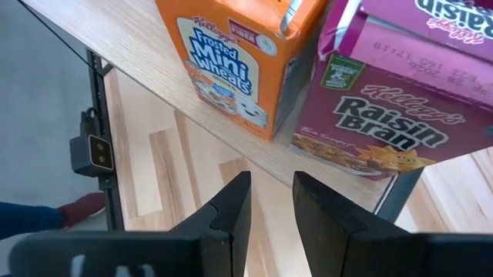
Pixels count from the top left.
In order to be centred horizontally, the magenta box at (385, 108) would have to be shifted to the left.
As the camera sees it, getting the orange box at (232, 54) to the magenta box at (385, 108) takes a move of 6.3cm to the right, 2.8cm down and 1.7cm back.
